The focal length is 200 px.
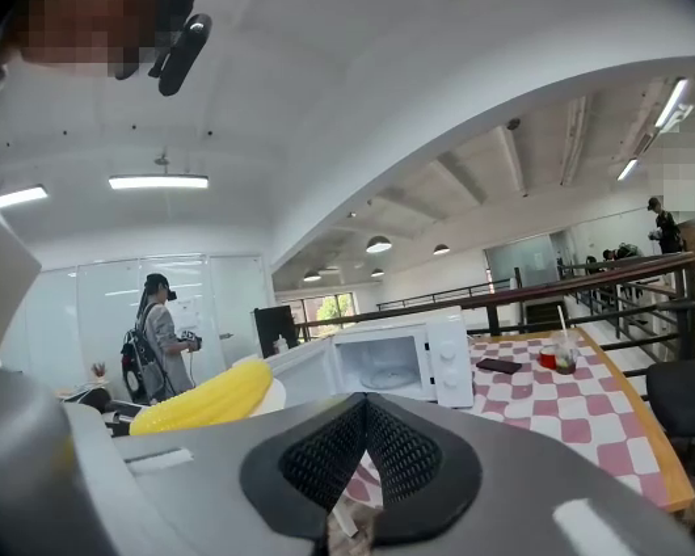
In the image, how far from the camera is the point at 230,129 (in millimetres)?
2040

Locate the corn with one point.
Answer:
[203, 399]

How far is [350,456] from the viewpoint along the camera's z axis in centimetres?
7.8

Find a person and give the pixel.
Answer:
(159,335)

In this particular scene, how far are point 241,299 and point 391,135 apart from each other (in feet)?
10.106

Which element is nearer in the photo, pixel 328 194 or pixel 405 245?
pixel 328 194

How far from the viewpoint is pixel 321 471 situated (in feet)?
0.206

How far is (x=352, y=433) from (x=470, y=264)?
551.8cm

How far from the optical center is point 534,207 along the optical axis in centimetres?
335.4

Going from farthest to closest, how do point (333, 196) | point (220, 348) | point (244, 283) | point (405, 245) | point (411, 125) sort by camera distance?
point (405, 245) > point (244, 283) > point (220, 348) > point (333, 196) > point (411, 125)

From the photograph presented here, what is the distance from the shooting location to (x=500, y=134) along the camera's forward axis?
7.527 ft

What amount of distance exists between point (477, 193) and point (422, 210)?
145.0cm

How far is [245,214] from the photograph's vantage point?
3.255 meters

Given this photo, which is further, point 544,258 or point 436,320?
point 544,258

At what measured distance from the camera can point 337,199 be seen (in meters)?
2.000

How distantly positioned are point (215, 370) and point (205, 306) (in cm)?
99.6

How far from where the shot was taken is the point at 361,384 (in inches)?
25.30

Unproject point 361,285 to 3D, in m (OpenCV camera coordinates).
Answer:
(0.379, 0.201, 5.480)

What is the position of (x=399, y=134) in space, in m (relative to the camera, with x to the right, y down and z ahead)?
(0.391, -1.167, 1.383)
